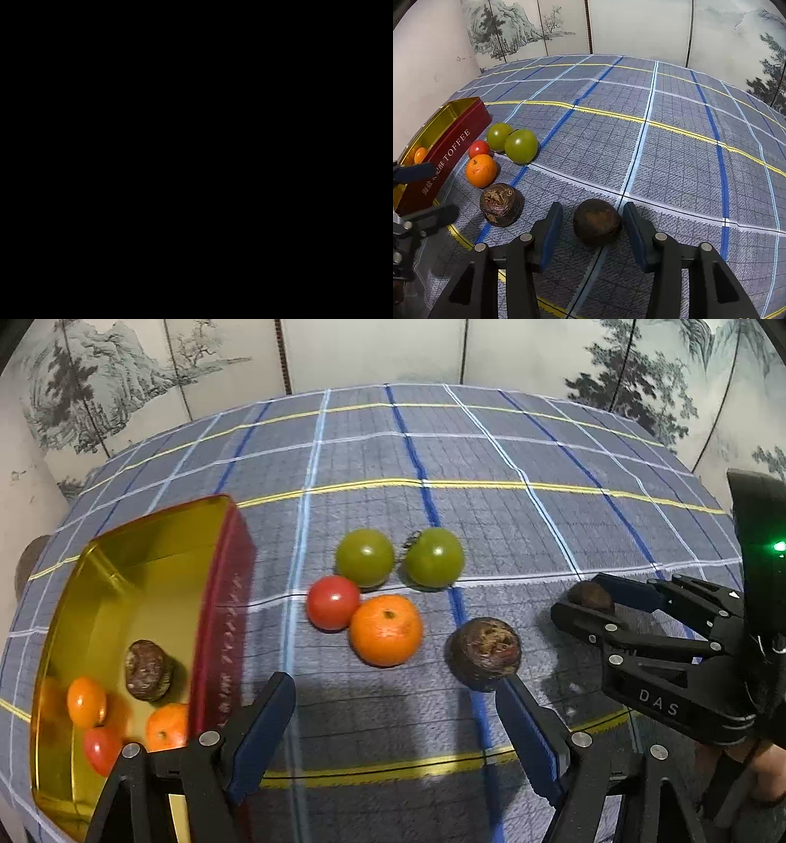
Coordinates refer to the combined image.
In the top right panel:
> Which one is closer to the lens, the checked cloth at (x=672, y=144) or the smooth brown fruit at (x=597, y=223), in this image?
The smooth brown fruit.
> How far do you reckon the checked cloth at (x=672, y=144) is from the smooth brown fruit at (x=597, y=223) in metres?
0.126 meters.
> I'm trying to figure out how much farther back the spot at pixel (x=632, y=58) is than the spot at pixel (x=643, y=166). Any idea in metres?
0.253 meters.
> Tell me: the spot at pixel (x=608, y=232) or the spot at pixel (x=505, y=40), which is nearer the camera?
The spot at pixel (x=608, y=232).
